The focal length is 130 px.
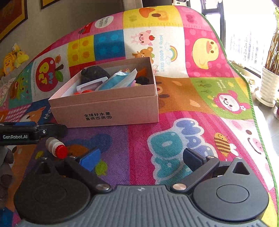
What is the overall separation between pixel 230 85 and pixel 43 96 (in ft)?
2.250

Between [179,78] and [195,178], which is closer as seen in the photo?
[195,178]

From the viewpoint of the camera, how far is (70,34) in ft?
1.206

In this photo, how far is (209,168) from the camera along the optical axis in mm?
71

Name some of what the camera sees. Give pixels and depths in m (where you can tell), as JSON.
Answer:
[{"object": "red cap", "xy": [58, 148], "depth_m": 0.149}, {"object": "potted plant", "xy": [271, 73]}]

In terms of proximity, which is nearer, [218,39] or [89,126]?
[89,126]

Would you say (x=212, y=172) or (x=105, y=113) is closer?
(x=212, y=172)

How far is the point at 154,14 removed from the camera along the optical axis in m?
0.340

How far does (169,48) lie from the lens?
374 millimetres

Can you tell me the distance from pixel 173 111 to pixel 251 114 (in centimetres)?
27.0

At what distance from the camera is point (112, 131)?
212 millimetres

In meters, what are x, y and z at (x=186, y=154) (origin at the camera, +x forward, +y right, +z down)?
(0.121, 0.045, 0.037)

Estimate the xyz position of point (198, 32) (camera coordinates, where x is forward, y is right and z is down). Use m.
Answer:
(0.350, 0.202, -0.299)

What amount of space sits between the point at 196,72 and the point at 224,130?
272 millimetres

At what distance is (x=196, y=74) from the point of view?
396 mm

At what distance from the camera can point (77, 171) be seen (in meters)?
0.067

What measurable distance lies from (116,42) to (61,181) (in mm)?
410

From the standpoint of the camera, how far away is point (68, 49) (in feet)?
1.162
